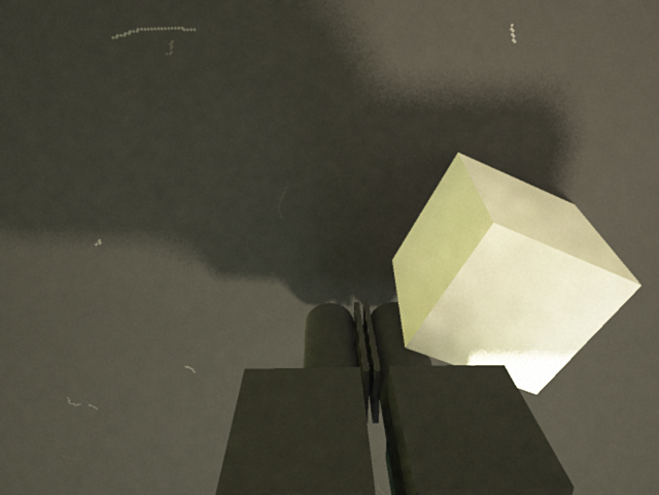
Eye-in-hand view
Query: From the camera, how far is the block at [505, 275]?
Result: 10.4 cm
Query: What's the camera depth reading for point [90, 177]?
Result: 13.4 cm
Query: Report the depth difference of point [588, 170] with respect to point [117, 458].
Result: -6.9 cm
